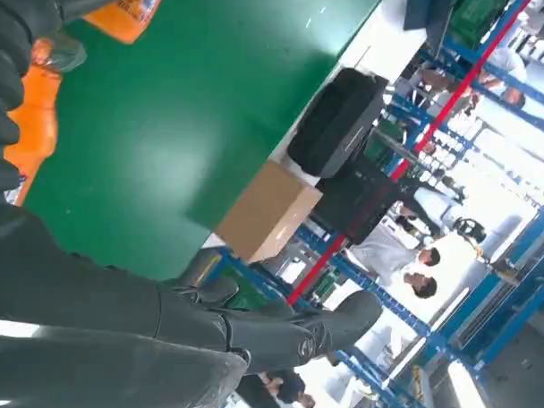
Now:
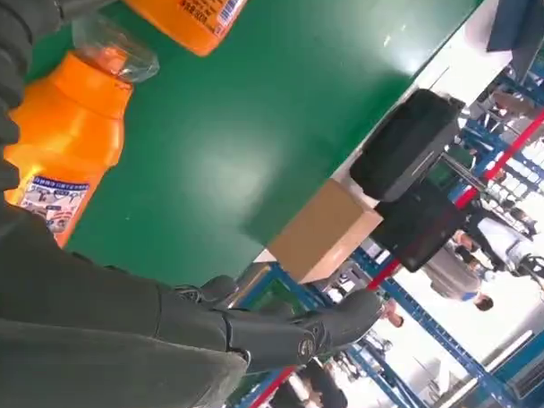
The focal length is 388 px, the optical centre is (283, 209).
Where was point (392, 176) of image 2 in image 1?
[326, 153]
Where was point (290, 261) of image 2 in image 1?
[237, 244]
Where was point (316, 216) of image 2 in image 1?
[258, 197]
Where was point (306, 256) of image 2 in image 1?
[252, 237]
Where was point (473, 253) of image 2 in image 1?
[412, 221]
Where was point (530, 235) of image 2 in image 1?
[460, 200]
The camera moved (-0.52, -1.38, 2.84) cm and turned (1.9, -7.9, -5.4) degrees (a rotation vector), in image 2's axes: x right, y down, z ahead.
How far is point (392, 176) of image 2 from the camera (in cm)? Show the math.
Match in image 1: (326, 153)
Lens distortion: small
Corrected for the turn = (326, 153) rotated by (-1.9, 7.9, 5.4) degrees = (386, 172)
Parallax in x = 386 - 392 = -6 px, too small to triangulate
Depth: about 82.3 cm
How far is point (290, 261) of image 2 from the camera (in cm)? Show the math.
Match in image 1: (237, 244)
Lens distortion: small
Corrected for the turn = (237, 244) rotated by (-1.9, 7.9, 5.4) degrees = (287, 255)
Parallax in y = 255 - 261 = -6 px, too small to triangulate
Depth: about 83.1 cm
